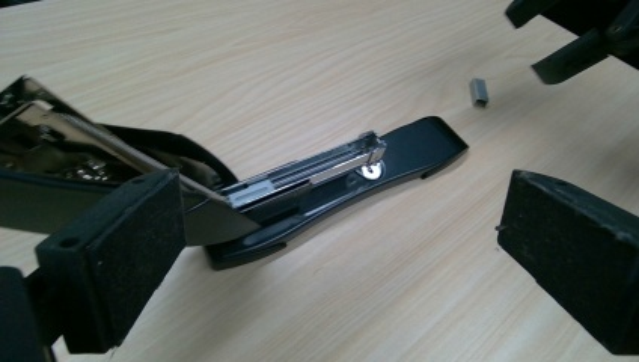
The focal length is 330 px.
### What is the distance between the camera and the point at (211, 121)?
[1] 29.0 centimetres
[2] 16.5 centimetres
[1] 29.0 centimetres

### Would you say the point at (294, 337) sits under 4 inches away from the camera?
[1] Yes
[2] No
[2] No

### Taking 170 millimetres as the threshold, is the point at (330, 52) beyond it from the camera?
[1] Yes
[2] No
[1] Yes

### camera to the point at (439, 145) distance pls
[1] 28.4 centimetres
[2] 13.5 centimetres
[1] 28.4 centimetres

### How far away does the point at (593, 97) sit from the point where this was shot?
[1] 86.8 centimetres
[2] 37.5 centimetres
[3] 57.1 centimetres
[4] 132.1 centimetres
[2] 37.5 centimetres

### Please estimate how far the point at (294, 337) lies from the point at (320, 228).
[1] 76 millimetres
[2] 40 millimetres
[1] 76 millimetres

